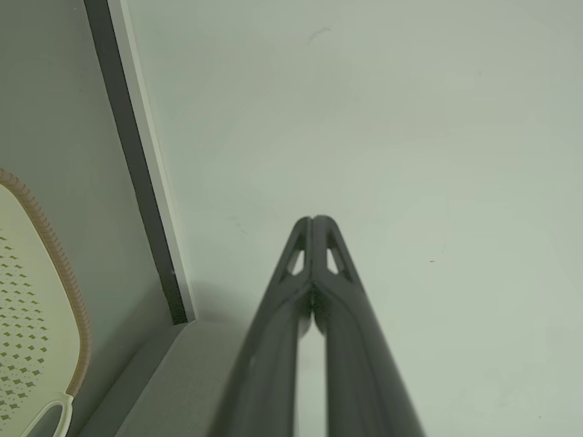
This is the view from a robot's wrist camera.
Q: Give me the depth of the spot at (388, 176).
1: 39.7 centimetres
2: 65.3 centimetres
A: 1
Q: distance from camera to the spot at (576, 208)?
1: 36.3 centimetres
2: 66.3 centimetres
A: 1
Q: How far is the spot at (485, 377) from me, looking through this camera?
1: 44.6 centimetres
2: 81.2 centimetres
A: 1
Q: Along the camera's optical axis, how much farther is the spot at (403, 220) than the spot at (528, 138)?
1: 6.1 centimetres
2: 12.5 centimetres
A: 1
